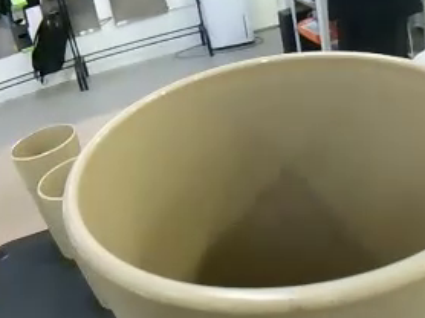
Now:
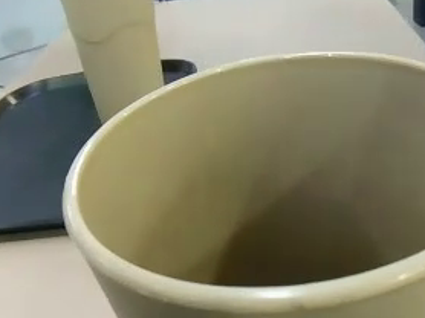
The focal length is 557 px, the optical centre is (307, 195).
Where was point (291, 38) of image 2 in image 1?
hidden
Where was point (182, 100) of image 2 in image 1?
moved
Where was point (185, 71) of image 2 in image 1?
hidden
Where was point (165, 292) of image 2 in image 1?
on the gripper
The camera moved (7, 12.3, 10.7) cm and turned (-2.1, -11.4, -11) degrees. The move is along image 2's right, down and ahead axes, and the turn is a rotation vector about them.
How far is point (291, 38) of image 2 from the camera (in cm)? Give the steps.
Same point in image 1: hidden, so can't triangulate
Depth by eye ≈ 72.9 cm
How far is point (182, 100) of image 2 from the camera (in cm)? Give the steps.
Same point in image 1: it moved, so can't triangulate
Depth by eye ≈ 12.2 cm
